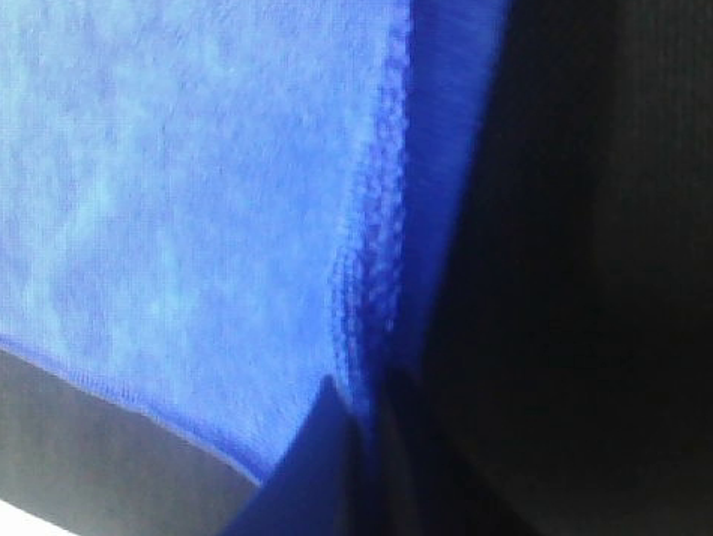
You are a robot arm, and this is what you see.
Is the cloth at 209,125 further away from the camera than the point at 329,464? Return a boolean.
true

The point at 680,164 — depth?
10.2 centimetres

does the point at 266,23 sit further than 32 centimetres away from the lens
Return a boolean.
false

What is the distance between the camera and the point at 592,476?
12.3 centimetres

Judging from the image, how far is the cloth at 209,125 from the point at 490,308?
6.9 centimetres

